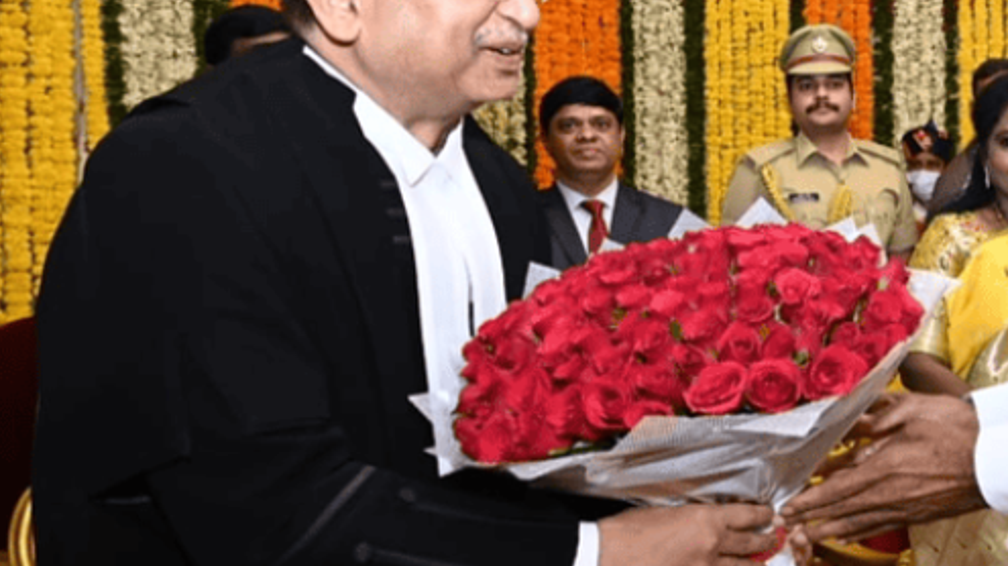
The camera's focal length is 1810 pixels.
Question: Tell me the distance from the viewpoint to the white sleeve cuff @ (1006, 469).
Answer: Approximately 1414 mm.

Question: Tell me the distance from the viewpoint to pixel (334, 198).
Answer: Approximately 1333 mm.

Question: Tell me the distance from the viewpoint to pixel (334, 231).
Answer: Approximately 1324 mm.

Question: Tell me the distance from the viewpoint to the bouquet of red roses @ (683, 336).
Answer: Approximately 1264 mm.

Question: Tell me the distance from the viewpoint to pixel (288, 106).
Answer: Approximately 1346 mm.

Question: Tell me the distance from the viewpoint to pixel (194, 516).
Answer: Approximately 1254 mm.

